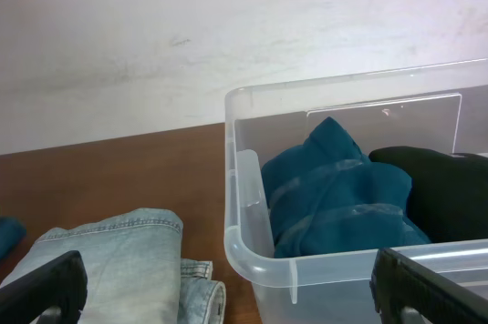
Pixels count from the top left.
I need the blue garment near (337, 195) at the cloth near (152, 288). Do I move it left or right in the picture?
left

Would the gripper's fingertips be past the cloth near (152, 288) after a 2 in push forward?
nope

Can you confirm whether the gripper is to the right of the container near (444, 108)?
nope

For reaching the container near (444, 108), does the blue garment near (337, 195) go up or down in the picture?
up

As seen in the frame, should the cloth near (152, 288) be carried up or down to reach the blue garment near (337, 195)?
up

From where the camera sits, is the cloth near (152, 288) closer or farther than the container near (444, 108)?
closer

